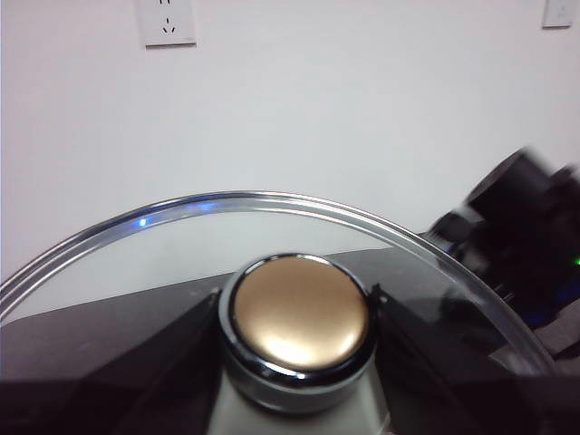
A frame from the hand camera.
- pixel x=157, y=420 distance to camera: 80 millimetres
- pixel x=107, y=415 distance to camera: 63 millimetres
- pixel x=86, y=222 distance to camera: 767 millimetres
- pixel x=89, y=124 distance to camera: 708 millimetres
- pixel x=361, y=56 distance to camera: 813 millimetres
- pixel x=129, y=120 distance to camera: 726 millimetres
